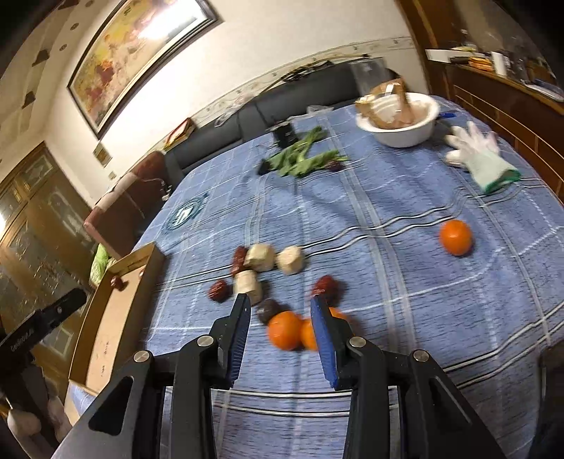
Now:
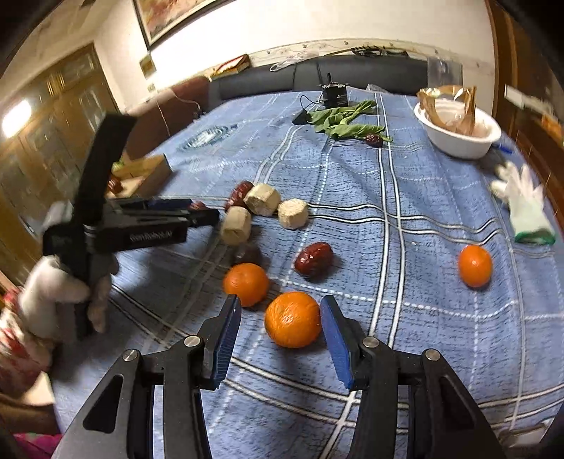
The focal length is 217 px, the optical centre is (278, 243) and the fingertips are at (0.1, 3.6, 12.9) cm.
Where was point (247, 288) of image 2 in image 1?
[286, 335]
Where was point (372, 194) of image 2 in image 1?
[350, 217]
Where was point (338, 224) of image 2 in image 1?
[332, 254]
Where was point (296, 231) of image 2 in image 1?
[299, 274]
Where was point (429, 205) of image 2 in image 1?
[401, 204]
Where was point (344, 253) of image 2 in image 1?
[346, 276]
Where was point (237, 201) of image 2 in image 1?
[240, 266]
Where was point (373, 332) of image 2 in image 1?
[390, 328]
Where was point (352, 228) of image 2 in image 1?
[344, 253]
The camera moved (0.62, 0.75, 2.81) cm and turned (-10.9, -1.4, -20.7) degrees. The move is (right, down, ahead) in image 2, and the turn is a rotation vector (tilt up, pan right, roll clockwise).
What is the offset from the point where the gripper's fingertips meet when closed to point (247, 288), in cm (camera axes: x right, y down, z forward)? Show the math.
Same point in image 1: (286, 335)
Lens distortion: too large to triangulate
Depth ≈ 14.3 cm
Right of the camera = (x - centre x) × depth / focal length = (247 - 278) × 14.3 / 217 = -2.0 cm
Down from the camera = (y - centre y) × depth / focal length = (288 - 243) × 14.3 / 217 = 3.0 cm
From the fingertips = (right, down, depth) - fingertips = (-2.0, 3.0, 14.3) - (0.1, 3.6, 12.9) = (-2.1, -0.6, 1.4) cm
Would the fingertips close on that exact spot? maybe
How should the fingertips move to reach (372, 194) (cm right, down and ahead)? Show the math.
Same point in image 1: (350, 217)
Lens distortion: too large to triangulate
Depth ≈ 20.0 cm
Right of the camera ≈ 9.4 cm
Down from the camera ≈ -4.9 cm
From the fingertips = (right, down, depth) - fingertips = (9.4, -4.9, 20.0) - (0.1, 3.6, 12.9) = (9.3, -8.5, 7.1) cm
Would the fingertips close on that exact spot? no
